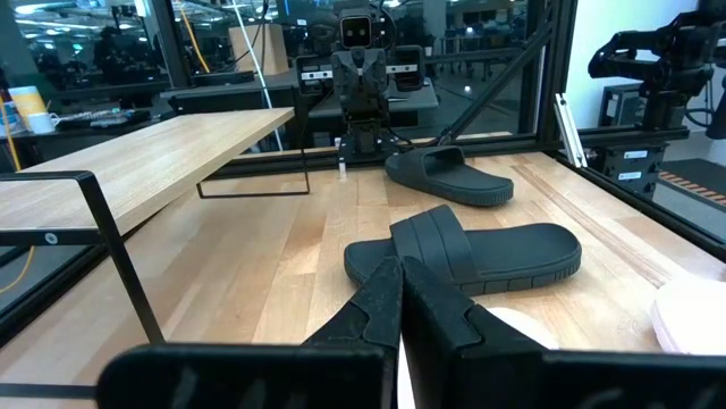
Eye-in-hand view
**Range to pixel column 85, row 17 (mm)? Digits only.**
2592

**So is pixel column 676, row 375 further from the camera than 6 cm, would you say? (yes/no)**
no

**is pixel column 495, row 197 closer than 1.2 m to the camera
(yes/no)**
yes

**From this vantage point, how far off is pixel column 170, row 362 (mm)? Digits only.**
35

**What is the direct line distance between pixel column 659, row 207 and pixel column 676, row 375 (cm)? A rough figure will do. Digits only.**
56

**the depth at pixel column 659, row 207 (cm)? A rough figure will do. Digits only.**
47

